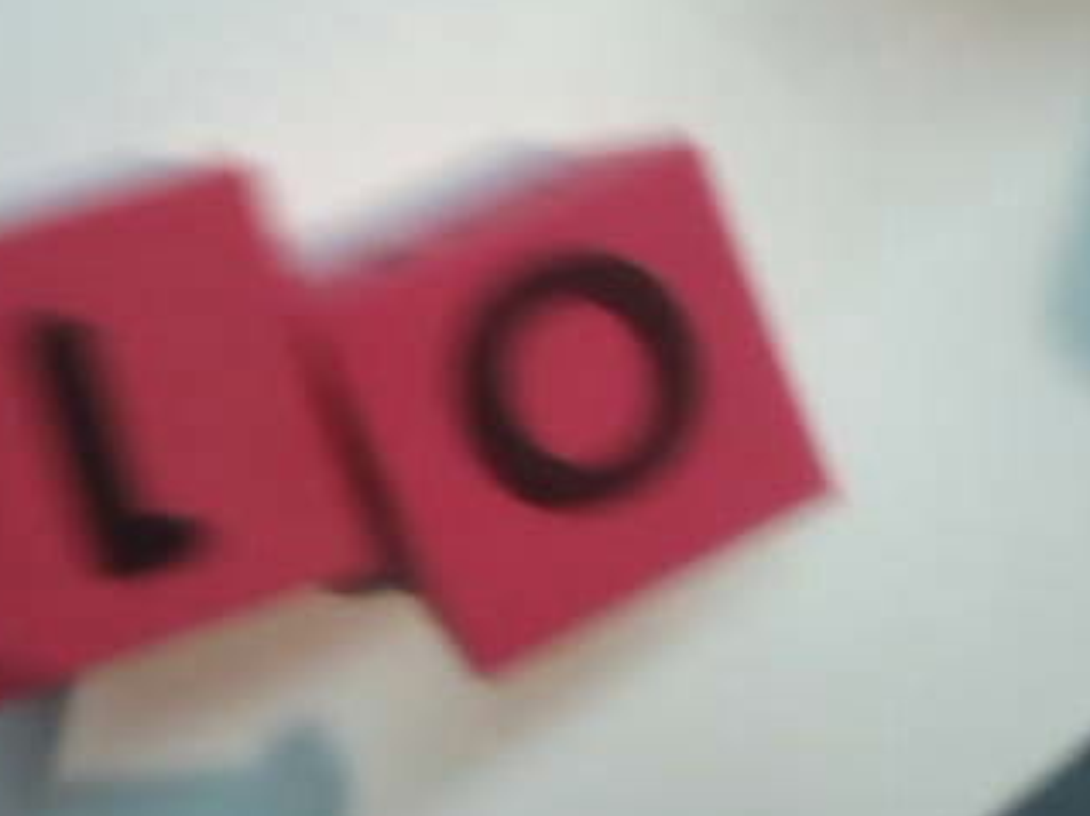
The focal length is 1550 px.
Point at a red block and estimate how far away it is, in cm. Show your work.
Pixel: (83, 454)
Endpoints: (14, 226), (155, 635)
Apparent size = √((155 - 14)² + (635 - 226)²) = 433 px
True size ≈ 4.8 cm
Distance = focal length × true size / apparent size = 1550 × 4.8 / 433 = 17.2 cm
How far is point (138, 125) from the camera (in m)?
0.22
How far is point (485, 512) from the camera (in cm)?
18.7
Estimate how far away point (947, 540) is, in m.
0.27
